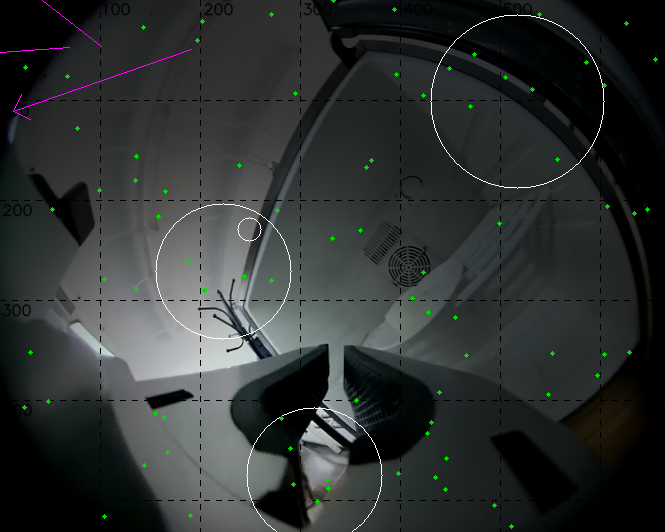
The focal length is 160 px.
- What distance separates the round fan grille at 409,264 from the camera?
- The depth is 291mm.
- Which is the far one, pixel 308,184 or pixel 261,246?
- Pixel 261,246, I'd say.
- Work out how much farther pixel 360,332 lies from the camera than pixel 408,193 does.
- 77mm, approximately.
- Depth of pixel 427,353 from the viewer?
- Roughly 274mm.
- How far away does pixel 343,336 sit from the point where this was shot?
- 320mm from the camera.
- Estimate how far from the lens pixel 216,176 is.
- Estimated at 1919mm.
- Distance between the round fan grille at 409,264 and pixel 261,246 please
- approx 266mm
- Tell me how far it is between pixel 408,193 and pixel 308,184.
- 199mm
